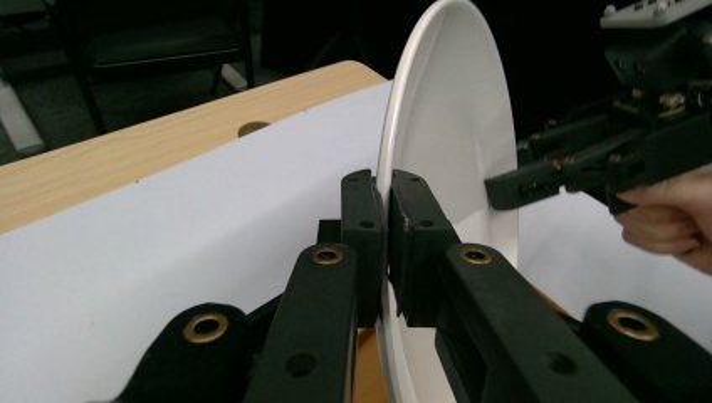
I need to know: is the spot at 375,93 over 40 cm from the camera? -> yep
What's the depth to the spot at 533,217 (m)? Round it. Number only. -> 0.40
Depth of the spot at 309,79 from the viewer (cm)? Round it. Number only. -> 54
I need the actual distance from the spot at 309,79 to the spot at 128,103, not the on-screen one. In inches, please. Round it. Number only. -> 42
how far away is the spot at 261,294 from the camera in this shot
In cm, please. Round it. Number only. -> 28
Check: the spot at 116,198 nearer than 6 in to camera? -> nope
